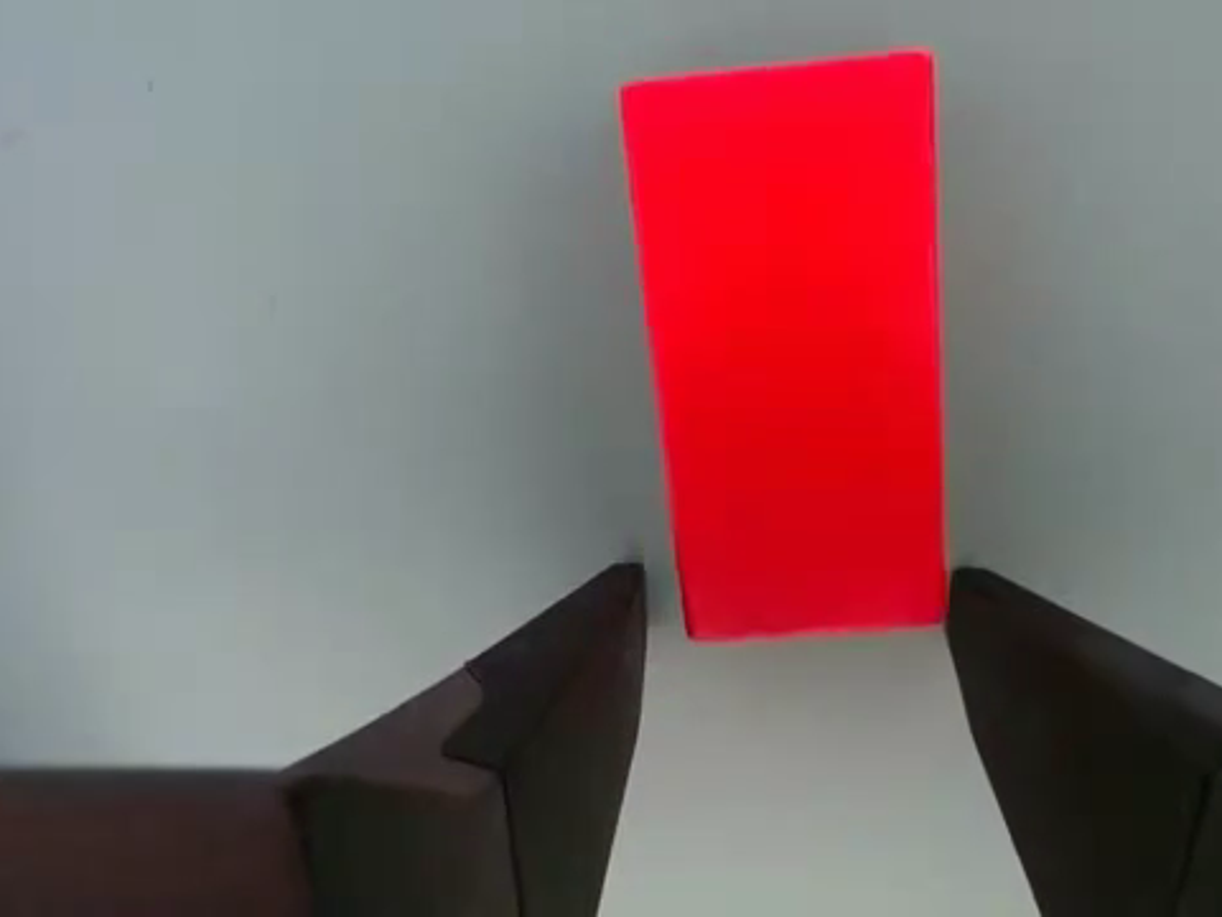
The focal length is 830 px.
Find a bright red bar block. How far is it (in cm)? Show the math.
Location: (780, 154)
Endpoints: (774, 67), (821, 631)
Size in pixels = √((821 − 774)² + (631 − 67)²) = 566 px
True size ≈ 5.6 cm
Distance from the camera = focal length × true size / size in pixels = 830 × 5.6 / 566 = 8.2 cm
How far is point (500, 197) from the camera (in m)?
0.089
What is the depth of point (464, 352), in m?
0.094
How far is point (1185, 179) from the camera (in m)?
0.088
